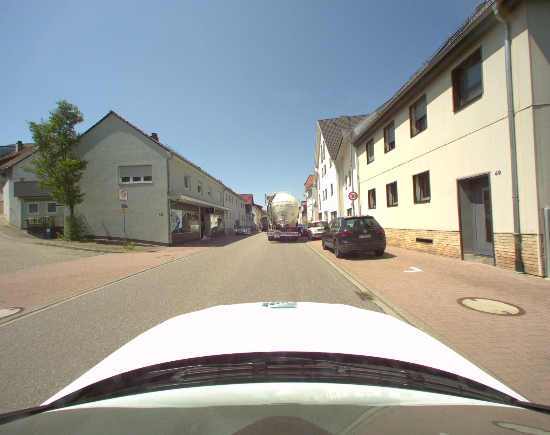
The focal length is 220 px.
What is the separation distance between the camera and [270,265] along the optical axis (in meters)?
7.77

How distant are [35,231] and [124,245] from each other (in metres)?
7.35

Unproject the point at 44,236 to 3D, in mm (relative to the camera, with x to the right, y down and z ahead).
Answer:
(-16306, 1366, 15518)

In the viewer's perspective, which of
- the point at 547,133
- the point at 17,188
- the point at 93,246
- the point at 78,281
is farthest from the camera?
the point at 17,188

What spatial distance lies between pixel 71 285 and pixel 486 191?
11.7 metres

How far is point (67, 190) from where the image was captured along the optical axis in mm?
13817

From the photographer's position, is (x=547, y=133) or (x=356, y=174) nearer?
(x=547, y=133)

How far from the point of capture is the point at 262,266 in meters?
7.48

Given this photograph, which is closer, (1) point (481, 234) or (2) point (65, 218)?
(1) point (481, 234)

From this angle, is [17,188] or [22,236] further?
[17,188]

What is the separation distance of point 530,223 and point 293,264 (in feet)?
20.1

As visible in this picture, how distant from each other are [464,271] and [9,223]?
3012cm

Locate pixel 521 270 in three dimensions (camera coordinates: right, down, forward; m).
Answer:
(5.88, 1.25, 5.11)

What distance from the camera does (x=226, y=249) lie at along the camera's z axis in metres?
13.3

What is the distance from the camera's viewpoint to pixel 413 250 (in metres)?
8.83

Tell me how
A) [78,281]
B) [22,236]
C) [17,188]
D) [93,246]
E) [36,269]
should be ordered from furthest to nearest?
1. [17,188]
2. [22,236]
3. [93,246]
4. [36,269]
5. [78,281]

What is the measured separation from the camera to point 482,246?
6457 mm

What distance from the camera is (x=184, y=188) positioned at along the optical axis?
1856 cm

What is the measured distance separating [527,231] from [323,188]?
74.2 ft

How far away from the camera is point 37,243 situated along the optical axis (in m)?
12.2

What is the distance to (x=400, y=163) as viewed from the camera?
974cm

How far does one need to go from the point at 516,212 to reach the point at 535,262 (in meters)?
1.17

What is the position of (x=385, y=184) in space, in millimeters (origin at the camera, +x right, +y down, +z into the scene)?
(5653, -1660, 11040)
